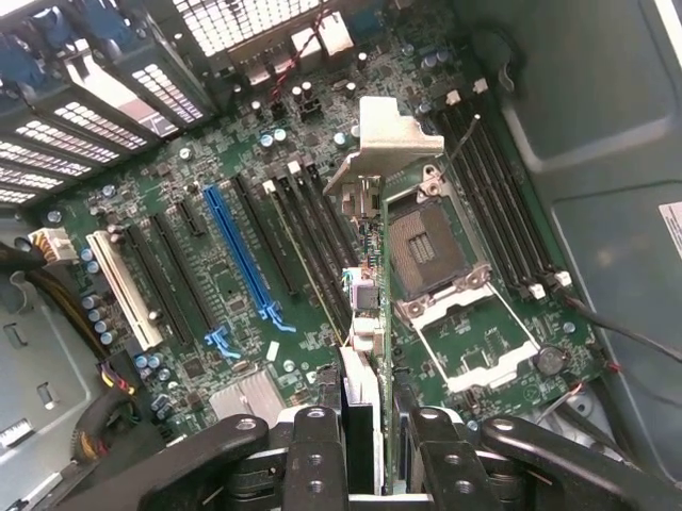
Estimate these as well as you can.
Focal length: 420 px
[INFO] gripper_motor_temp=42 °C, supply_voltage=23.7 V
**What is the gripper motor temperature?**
The gripper motor temperature is 42 °C.

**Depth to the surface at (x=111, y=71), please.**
18.4 cm

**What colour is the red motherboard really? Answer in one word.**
Green

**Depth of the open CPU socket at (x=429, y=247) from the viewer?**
29.5 cm

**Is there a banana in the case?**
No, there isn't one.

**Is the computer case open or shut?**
Open

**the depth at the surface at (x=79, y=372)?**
26.6 cm

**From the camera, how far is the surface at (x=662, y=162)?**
19.0 cm

